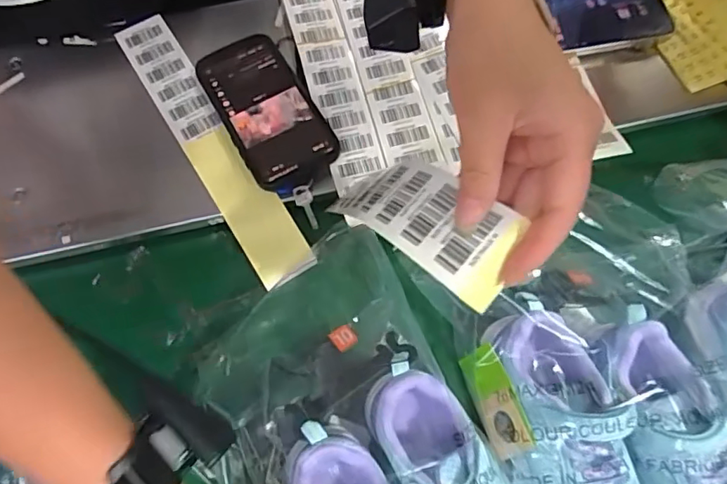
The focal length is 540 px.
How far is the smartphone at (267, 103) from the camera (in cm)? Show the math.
Edge pixels: (224, 46), (309, 184)
Actual size parallel to the image plane ≈ 15.3 cm
Size in the image = √((309 - 224)² + (184 - 46)²) = 162 px
Distance = focal length × actual size / size in the image = 540 × 15.3 / 162 = 51.0 cm
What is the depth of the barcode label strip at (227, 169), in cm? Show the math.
Edge pixels: (139, 22), (292, 277)
Actual size parallel to the image plane ≈ 28.4 cm
Size in the image = √((292 - 139)² + (277 - 22)²) = 297 px
Distance = focal length × actual size / size in the image = 540 × 28.4 / 297 = 51.6 cm
